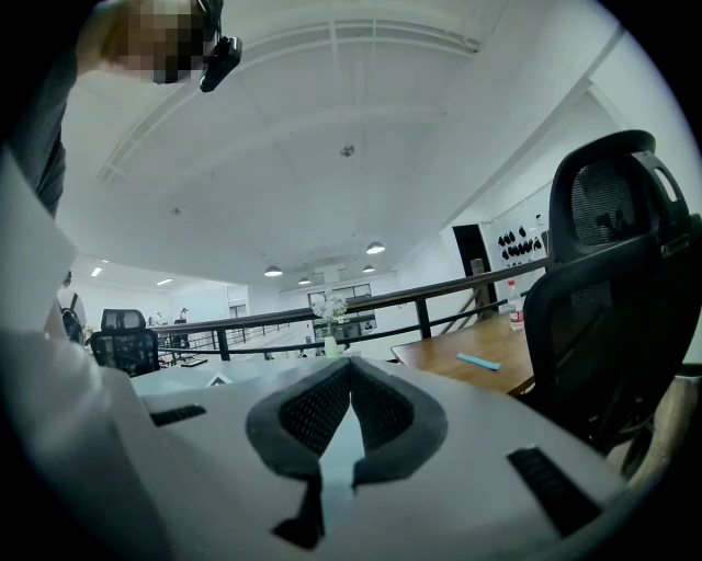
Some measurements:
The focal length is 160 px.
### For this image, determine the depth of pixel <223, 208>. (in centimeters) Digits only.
274.6

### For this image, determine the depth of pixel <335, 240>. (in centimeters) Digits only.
509.1

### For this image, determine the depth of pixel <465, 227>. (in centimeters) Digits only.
353.5

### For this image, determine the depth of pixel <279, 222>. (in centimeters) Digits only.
374.9

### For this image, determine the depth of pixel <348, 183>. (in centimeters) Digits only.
310.5

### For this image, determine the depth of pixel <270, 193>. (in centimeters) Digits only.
286.3

